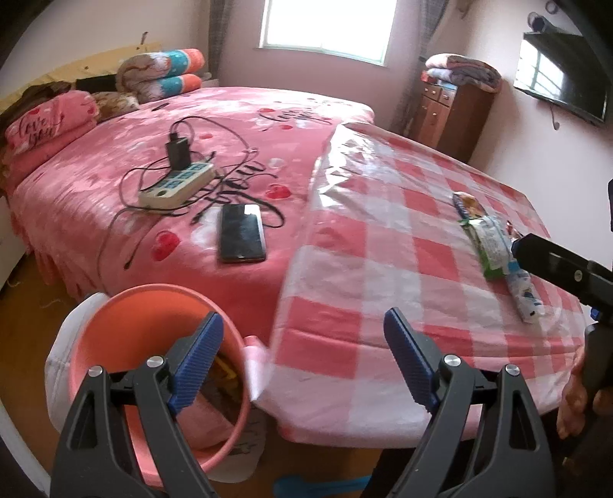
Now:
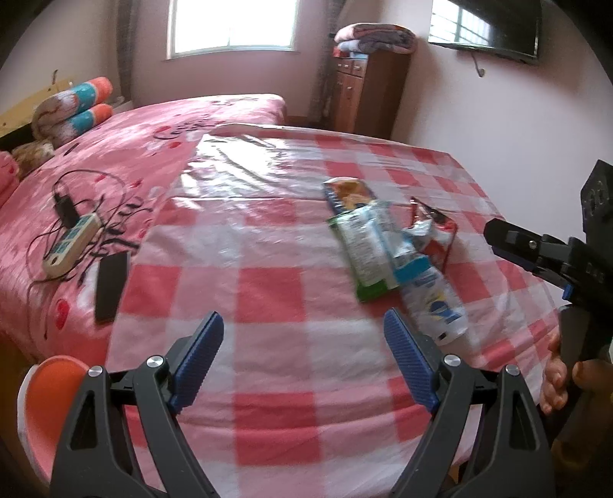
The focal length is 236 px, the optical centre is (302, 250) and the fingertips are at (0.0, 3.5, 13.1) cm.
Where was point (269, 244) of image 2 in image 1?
[427, 225]
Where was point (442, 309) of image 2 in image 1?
[530, 297]
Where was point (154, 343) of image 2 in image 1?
[353, 276]
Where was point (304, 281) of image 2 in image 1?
[454, 256]
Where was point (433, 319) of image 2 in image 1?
[527, 300]
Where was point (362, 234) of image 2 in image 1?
[490, 234]
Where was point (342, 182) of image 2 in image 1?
[465, 196]
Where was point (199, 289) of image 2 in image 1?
[385, 242]
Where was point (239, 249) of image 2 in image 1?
[408, 222]
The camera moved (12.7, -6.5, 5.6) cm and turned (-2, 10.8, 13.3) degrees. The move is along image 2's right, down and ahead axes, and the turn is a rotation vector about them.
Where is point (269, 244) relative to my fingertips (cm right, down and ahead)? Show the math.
In image 1: (427, 225)
Lens distortion: too large to triangulate
Estimated depth ≈ 23.3 cm
Right of the camera ≈ -3.4 cm
Down from the camera ≈ -0.5 cm
From the fingertips = (right, down, depth) - fingertips = (-3.4, -0.5, 23.3) - (0.0, 3.5, 13.1) = (-3.4, -4.0, 10.2) cm
Would closing now pinch that exact spot? no
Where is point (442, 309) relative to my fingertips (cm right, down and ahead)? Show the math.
In image 1: (530, 297)
Lens distortion: too large to triangulate
Estimated depth ≈ 18.1 cm
Right of the camera ≈ 12.6 cm
Down from the camera ≈ 5.4 cm
From the fingertips = (right, down, depth) - fingertips = (12.6, 5.4, 18.1) - (0.0, 3.5, 13.1) = (12.6, 1.9, 5.0) cm
Would closing now pinch that exact spot? no
